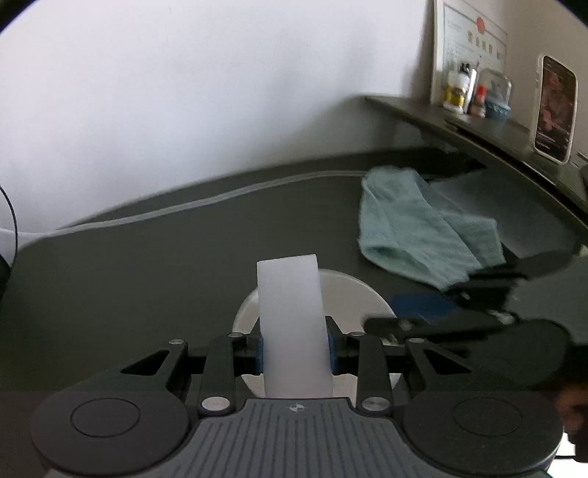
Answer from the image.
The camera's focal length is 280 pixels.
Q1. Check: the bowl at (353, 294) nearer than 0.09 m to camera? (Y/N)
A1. N.

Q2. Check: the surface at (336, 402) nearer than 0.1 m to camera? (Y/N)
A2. Y.

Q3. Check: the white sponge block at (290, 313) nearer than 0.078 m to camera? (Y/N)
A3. N.

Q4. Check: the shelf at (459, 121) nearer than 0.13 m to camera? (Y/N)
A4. N.

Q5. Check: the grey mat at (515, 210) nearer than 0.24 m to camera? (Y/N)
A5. N.

